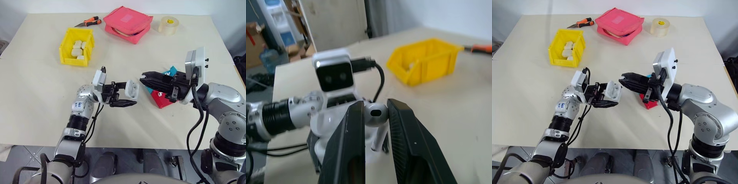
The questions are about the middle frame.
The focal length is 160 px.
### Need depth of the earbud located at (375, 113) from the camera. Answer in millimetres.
Roughly 98 millimetres from the viewpoint.

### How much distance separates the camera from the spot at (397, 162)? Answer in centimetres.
I'd say 7.2 centimetres.

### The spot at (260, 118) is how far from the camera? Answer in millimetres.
That's 237 millimetres.

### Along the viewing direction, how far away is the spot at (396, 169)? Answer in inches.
About 2.9 inches.

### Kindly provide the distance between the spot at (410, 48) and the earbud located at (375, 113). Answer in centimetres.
Around 42.7 centimetres.

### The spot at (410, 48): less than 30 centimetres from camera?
No.

